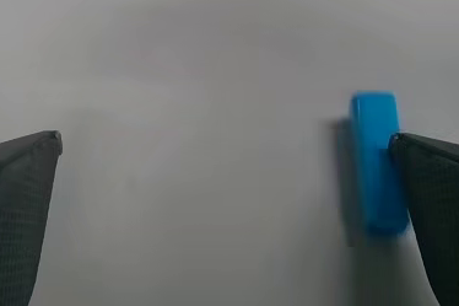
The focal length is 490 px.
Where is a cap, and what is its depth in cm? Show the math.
Location: (376, 162)
Opposite edges: (371, 92), (386, 237)
Span in pixels = sqrt((386 - 371)^2 + (237 - 92)^2) = 146 px
Real span: about 3.4 cm
Depth = focal length * real span / span in pixels = 490 * 3.4 / 146 = 11.4 cm
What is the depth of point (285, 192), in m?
0.112
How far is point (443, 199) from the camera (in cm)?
7.9
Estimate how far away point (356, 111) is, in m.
0.113
